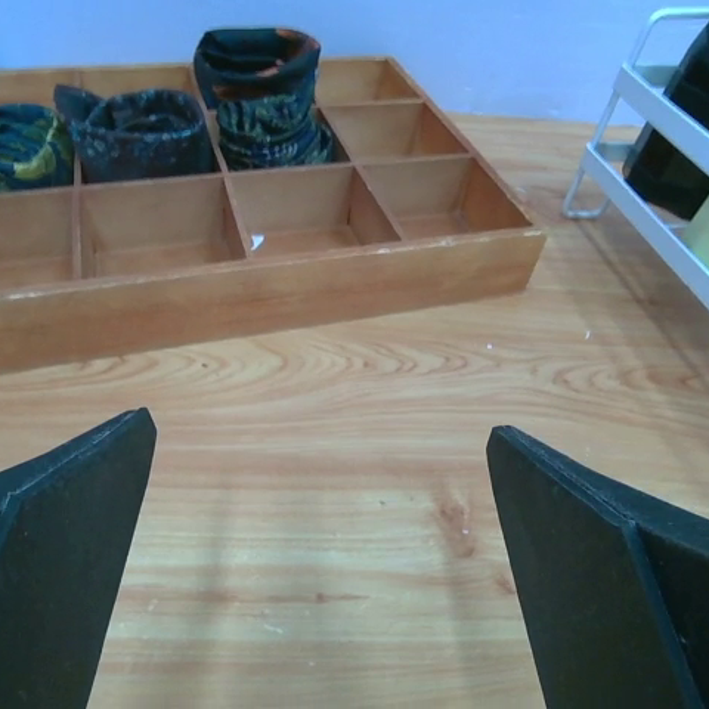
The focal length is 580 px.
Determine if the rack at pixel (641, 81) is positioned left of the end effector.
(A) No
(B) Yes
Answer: A
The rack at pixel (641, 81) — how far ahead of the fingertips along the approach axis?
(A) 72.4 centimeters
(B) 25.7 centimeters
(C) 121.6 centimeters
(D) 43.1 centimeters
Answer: B
